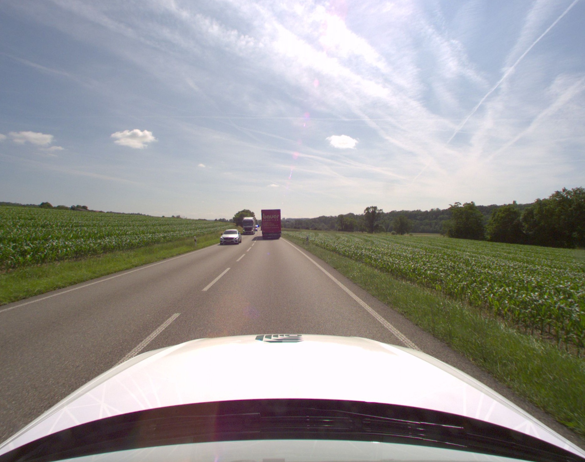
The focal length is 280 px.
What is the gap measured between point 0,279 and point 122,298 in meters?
5.16

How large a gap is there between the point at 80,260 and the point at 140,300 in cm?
887

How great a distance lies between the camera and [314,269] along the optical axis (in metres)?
10.3

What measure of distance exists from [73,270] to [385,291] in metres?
11.0

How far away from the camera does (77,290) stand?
277 inches

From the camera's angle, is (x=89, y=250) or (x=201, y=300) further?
(x=89, y=250)

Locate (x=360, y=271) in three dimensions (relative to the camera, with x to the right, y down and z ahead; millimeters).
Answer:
(2092, 1268, 9117)

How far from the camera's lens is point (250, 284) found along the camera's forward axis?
772cm

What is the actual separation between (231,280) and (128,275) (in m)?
4.08

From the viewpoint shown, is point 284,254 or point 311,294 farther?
point 284,254

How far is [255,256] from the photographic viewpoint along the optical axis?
49.3ft

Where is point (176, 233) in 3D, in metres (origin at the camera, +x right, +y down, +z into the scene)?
(-13.45, 0.32, 31.87)

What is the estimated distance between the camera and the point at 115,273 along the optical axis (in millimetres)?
9699

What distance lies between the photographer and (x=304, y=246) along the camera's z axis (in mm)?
21751

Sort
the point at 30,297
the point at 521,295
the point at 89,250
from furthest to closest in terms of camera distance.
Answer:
the point at 89,250
the point at 521,295
the point at 30,297

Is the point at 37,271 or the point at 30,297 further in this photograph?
the point at 37,271

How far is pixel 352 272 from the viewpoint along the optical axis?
29.5 ft

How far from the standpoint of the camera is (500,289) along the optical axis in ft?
26.9

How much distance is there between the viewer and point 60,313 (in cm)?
505

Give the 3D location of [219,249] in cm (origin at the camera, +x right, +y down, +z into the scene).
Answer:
(-557, 136, 2087)

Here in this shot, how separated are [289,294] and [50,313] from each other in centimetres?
467

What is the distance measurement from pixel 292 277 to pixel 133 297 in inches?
171

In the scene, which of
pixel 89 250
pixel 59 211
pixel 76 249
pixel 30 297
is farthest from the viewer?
pixel 59 211
